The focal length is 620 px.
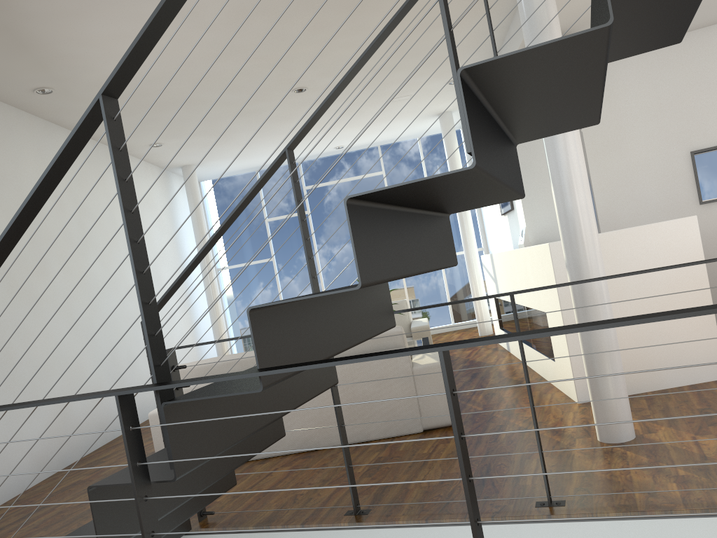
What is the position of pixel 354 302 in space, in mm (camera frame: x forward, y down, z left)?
(1766, 48, 11)

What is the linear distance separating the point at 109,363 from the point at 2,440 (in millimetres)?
1366

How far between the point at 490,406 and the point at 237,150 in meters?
4.20

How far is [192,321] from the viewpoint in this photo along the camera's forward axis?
6.74 metres

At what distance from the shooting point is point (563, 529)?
1.95m

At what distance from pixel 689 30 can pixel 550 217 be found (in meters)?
1.67

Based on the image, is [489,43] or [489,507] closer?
[489,507]

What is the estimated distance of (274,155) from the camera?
23.3 feet

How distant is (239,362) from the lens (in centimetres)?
334

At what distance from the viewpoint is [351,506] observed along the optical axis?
2.29m

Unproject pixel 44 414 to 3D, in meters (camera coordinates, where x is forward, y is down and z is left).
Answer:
(3.88, 0.81, 1.96)

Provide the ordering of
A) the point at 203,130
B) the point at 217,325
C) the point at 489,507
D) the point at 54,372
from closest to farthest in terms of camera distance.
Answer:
the point at 489,507 < the point at 54,372 < the point at 203,130 < the point at 217,325

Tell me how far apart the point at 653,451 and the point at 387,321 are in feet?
3.88

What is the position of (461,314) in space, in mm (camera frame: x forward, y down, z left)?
(7654, 365, -1265)

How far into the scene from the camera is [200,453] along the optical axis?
1.40 metres

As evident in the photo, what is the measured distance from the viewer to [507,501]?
2129 mm

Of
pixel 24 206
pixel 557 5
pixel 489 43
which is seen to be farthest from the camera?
pixel 489 43

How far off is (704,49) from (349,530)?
14.5 feet

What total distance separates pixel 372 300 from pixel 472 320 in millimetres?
5900

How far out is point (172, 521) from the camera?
6.53 feet

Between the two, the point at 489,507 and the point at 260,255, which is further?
the point at 260,255

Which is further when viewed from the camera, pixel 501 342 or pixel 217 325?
pixel 217 325

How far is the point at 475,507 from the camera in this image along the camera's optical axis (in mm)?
1057
